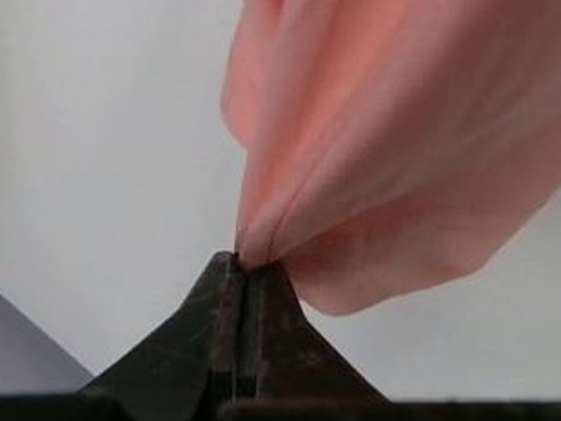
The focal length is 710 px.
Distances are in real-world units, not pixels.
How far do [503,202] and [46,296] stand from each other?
11.53 inches

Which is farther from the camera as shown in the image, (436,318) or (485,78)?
(436,318)

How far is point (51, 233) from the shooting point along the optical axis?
0.339 m

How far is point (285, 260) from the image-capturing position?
14.9 cm

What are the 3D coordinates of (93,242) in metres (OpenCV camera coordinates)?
(-0.085, 0.014, 0.322)

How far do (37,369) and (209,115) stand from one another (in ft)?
0.917

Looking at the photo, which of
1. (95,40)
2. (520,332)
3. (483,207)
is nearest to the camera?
(483,207)

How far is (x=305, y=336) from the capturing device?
3.80 inches

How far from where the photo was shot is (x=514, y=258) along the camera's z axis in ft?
0.625

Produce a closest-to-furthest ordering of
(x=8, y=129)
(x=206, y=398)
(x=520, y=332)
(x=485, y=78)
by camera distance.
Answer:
(x=206, y=398) → (x=485, y=78) → (x=520, y=332) → (x=8, y=129)

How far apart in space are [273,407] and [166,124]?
8.37 inches

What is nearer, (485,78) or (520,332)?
(485,78)

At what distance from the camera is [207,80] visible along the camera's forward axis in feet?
0.704

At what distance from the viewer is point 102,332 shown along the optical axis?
38.0cm

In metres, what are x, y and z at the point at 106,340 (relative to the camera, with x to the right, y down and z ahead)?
(-0.093, 0.069, 0.383)

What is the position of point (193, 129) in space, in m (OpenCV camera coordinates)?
(-0.029, -0.027, 0.234)

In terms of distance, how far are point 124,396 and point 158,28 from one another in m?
0.157

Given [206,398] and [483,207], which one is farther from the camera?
[483,207]

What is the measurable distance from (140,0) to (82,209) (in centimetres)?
12.5

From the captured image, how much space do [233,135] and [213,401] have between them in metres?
0.152

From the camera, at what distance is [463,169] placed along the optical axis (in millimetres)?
161

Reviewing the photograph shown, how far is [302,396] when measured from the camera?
7.8cm

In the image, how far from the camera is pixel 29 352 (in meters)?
0.442
